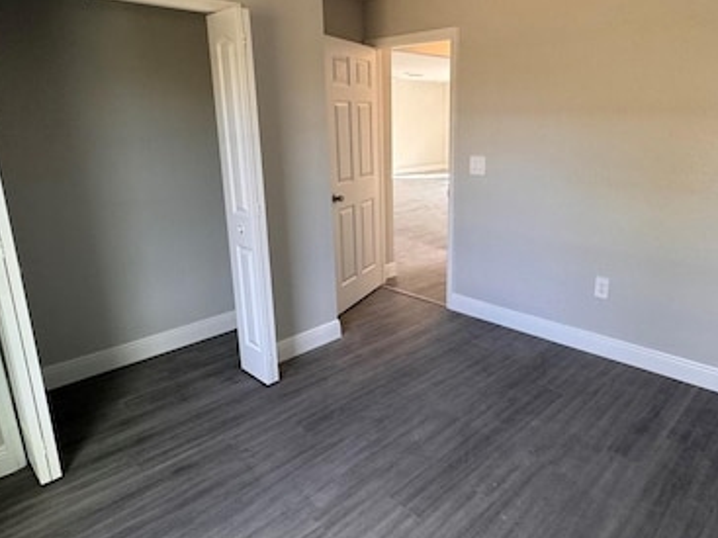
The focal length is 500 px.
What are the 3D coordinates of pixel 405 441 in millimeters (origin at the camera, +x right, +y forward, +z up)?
(259, 2568, -858)

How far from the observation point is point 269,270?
9.67 ft

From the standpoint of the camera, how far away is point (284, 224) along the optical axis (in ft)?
10.9

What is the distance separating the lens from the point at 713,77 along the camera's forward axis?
8.08 ft

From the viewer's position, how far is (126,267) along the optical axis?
3.42m

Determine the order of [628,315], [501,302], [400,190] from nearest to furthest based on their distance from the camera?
[628,315] → [501,302] → [400,190]

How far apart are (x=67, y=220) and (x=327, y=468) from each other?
6.98ft

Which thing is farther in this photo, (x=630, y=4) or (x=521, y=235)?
(x=521, y=235)

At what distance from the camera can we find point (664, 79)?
264 cm

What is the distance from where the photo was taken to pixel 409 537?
2005mm

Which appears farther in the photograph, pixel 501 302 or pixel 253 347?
pixel 501 302

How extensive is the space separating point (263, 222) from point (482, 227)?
177 cm

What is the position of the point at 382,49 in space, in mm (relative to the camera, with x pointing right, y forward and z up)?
(228, 4170, 1858)

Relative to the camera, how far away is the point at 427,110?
13296 mm

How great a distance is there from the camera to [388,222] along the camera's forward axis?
472cm

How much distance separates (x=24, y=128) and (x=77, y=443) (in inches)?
67.6

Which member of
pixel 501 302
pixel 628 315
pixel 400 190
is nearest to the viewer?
pixel 628 315

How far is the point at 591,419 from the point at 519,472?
2.08 feet

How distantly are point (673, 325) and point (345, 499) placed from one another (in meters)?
2.18

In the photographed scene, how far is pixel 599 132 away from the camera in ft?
9.79

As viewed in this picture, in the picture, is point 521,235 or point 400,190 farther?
point 400,190

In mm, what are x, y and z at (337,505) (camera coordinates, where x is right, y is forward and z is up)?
(-69, 2192, -988)

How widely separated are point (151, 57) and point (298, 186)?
120 cm
